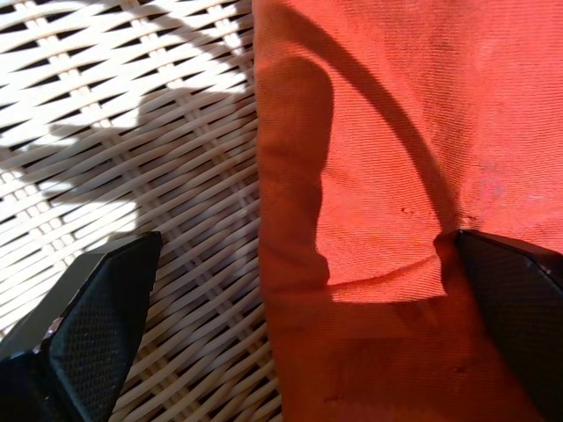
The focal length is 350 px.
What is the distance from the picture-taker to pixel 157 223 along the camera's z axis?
0.12 metres

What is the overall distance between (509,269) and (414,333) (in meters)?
0.03

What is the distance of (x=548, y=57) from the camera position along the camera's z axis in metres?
0.12

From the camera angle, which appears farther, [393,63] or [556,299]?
[393,63]

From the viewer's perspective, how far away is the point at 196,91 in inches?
5.21

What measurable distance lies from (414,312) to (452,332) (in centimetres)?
1.2

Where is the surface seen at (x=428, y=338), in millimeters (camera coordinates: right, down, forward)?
(44, 38, 100)

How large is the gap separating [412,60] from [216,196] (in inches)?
3.26

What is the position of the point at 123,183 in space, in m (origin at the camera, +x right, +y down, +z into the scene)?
(-0.056, -0.009, 0.122)

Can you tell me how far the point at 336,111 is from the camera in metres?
0.11

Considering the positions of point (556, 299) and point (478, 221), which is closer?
point (556, 299)

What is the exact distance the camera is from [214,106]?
0.438ft

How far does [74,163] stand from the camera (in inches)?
4.61

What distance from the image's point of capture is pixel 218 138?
134 millimetres

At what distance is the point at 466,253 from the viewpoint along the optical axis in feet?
0.33

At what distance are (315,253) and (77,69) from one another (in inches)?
4.06

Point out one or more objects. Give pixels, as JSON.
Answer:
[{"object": "coral-red roll", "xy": [395, 177]}]
